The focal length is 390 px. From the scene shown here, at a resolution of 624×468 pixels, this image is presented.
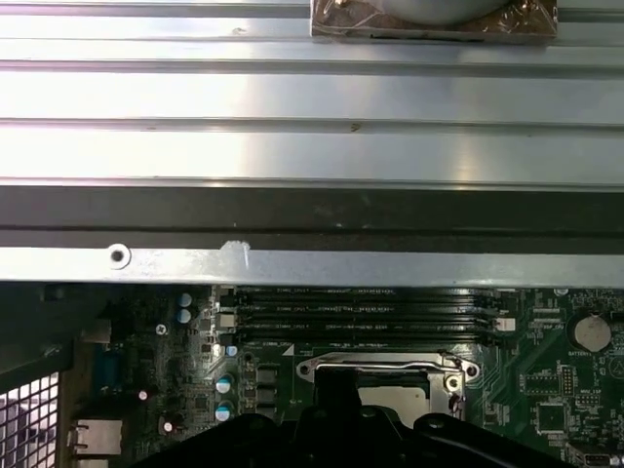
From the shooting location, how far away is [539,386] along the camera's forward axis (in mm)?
216

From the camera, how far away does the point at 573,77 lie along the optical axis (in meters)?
0.251

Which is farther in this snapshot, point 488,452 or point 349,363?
point 349,363

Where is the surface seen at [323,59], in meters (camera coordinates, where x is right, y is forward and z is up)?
(0.009, 0.255, 0.118)

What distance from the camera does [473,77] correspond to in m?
0.254

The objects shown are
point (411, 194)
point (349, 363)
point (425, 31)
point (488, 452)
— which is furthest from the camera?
point (425, 31)

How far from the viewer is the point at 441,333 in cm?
21.7

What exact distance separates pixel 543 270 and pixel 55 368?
20.2 centimetres

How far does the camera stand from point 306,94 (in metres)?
0.253

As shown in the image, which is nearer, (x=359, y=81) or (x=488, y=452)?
(x=488, y=452)

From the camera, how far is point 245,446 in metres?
0.099

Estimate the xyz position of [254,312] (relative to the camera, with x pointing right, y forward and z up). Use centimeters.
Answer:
(-3.1, 21.8, -4.2)

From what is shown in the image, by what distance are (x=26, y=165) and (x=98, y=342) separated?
13.7 cm

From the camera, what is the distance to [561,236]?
74 mm

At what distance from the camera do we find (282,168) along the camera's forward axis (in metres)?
0.251

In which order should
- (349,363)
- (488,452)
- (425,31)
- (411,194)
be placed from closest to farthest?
(411,194)
(488,452)
(349,363)
(425,31)

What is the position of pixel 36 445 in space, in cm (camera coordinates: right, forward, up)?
(-12.0, 16.8, -9.1)

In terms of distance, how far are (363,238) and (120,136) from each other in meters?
0.231

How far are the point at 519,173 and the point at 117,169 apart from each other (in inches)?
10.23

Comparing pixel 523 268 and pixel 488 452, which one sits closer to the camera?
pixel 523 268

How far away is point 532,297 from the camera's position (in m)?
0.220

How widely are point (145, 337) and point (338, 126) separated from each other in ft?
0.574
